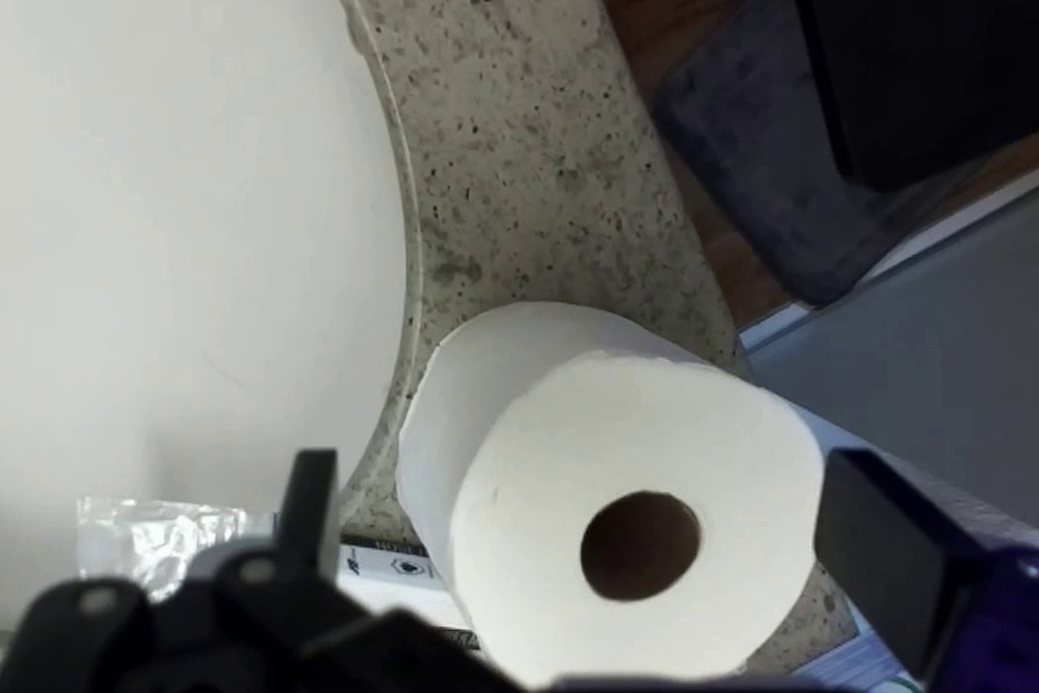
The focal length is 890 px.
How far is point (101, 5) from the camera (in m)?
0.413
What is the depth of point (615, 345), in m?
0.299
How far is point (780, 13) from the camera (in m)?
1.217
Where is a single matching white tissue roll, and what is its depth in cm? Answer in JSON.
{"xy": [620, 465], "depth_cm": 29.5}
